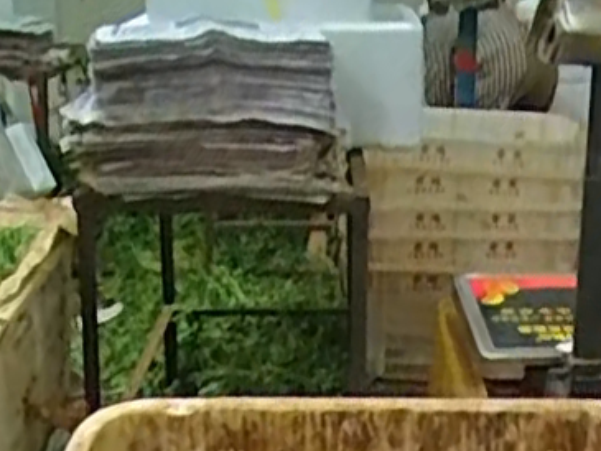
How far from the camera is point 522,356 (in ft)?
5.76

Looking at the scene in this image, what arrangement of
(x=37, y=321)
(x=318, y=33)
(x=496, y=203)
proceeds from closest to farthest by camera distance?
(x=37, y=321), (x=318, y=33), (x=496, y=203)

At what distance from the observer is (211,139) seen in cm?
168.8

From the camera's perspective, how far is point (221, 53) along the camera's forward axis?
1.69 meters

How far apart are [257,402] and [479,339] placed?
84.5cm

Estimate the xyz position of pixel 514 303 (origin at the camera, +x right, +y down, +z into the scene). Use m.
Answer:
(0.432, 0.158, 1.982)

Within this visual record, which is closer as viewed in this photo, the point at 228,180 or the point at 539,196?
the point at 228,180

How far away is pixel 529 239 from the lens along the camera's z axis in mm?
2739

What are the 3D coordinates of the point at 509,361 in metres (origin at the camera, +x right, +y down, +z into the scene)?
(0.366, 0.238, 1.721)

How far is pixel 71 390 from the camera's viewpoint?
1957 millimetres

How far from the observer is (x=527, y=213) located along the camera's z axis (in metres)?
2.72

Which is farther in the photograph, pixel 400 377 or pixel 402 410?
pixel 400 377

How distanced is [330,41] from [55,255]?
602 mm

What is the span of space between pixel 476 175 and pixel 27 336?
58.74 inches

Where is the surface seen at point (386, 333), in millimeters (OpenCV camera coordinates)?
(239, 301, 2756)

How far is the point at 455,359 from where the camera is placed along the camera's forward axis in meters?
1.95

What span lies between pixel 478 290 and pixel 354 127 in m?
0.49

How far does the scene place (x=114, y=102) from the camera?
168.8cm

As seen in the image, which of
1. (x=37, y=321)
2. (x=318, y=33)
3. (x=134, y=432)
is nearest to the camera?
(x=134, y=432)

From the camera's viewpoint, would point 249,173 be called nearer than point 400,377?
Yes

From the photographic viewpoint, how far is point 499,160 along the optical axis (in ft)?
8.83

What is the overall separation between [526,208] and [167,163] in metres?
1.33

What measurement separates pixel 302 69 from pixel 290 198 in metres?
0.23
